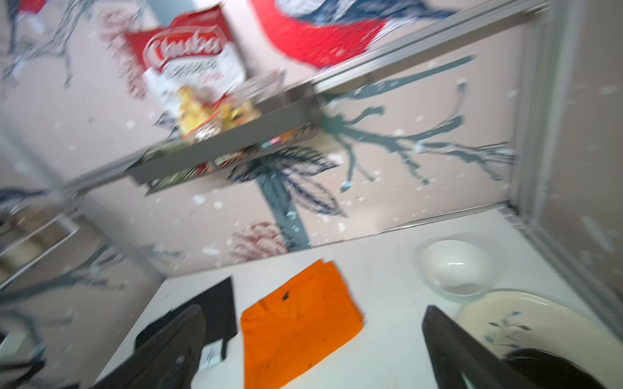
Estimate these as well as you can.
What distance separates the spot at (361, 143) from the camera in mm? Roughly is fine. Answer: Around 543 millimetres.
what's the real distance the spot at (181, 221) to the spot at (361, 143)
Use mm. Roughly is fine. Answer: I'd say 632 millimetres.
Where along the depth axis is the spot at (181, 221), counting from the camera in mm? Roughly is fine. Answer: It's roughly 740 millimetres from the lens.
Is the spot at (454, 149) nearer the camera than the spot at (84, 376), or is it the reverse? Answer: The spot at (454, 149) sits closer.
what's the real distance the spot at (454, 149) to the spot at (97, 182)
Use mm. Roughly is fine. Answer: About 991 millimetres, straight-line.
